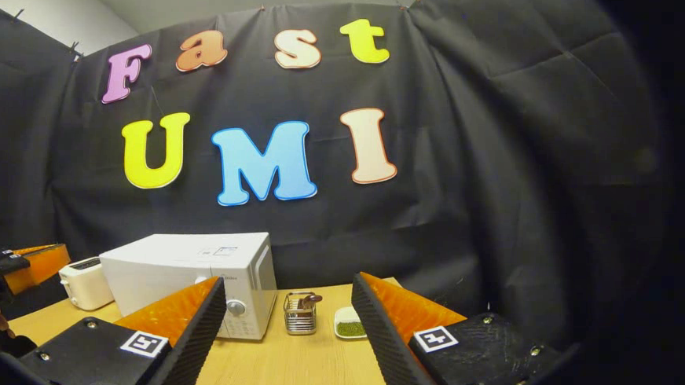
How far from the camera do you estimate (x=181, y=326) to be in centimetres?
7.7

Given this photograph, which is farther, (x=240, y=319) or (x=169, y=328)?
(x=240, y=319)

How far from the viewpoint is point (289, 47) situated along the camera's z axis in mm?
847

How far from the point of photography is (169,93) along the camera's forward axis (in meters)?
0.748

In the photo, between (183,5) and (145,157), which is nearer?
(145,157)

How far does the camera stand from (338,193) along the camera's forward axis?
0.859m

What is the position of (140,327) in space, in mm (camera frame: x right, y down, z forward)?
(-79, 69, 66)

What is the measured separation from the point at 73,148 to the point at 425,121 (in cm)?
155.1

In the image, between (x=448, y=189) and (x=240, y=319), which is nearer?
(x=240, y=319)

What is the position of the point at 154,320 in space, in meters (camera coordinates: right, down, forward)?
(-0.078, 0.068, 0.075)

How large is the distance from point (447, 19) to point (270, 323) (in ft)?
4.420

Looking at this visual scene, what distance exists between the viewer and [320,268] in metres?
0.836

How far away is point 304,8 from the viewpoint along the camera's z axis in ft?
2.857

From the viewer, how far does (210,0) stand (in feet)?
4.986

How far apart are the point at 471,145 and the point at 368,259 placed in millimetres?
582

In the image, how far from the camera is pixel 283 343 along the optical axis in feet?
1.539

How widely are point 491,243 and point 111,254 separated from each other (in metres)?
1.135
